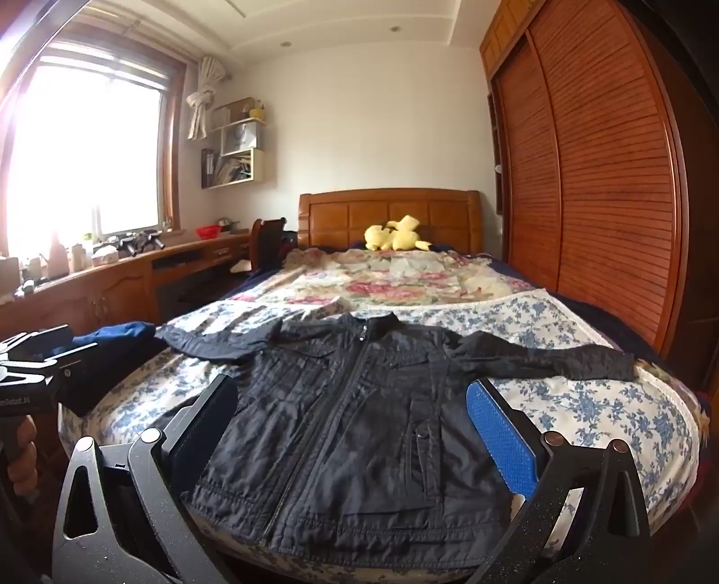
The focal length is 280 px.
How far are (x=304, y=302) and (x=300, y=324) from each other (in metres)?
0.312

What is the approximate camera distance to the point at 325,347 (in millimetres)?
678

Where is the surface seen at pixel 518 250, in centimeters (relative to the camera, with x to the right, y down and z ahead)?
(102.7, -29.1, 146.9)

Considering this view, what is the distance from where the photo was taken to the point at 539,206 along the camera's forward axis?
3.712ft

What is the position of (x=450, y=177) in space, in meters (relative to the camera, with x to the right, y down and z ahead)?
(0.780, -0.959, 1.953)

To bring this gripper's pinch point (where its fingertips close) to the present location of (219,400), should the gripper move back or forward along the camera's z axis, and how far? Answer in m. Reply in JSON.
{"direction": "back", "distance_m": 0.039}

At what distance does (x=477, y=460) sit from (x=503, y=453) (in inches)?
10.83

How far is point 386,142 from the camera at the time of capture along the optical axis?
195.7 centimetres

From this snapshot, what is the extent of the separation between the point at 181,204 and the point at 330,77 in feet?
5.417

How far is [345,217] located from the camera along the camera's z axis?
6.853 ft

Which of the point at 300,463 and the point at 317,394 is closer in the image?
the point at 300,463

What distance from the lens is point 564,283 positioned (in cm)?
93.1

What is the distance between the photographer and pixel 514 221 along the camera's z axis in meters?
1.515

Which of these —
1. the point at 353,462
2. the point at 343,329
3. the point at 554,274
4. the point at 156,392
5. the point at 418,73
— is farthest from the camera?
the point at 418,73

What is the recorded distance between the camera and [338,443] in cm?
34.6

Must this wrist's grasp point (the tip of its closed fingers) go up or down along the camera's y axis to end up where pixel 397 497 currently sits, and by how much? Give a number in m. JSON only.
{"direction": "down", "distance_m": 0.182}

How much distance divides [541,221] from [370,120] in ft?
5.078

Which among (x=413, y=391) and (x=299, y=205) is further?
(x=299, y=205)

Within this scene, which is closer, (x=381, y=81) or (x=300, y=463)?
(x=300, y=463)

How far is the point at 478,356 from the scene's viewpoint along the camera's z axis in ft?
1.753

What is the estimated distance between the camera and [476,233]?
1931 mm

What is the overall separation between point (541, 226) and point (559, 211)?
0.726 ft

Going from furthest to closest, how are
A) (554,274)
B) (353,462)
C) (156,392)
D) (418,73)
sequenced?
(418,73) > (554,274) > (156,392) > (353,462)

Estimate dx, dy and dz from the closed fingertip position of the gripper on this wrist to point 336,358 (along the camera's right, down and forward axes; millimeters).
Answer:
(-36, 102, 495)

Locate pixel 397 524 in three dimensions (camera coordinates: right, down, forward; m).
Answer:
(0.046, 0.231, 0.209)

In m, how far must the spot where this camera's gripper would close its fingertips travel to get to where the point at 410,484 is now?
0.229

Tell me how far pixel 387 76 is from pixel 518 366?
7.837 ft
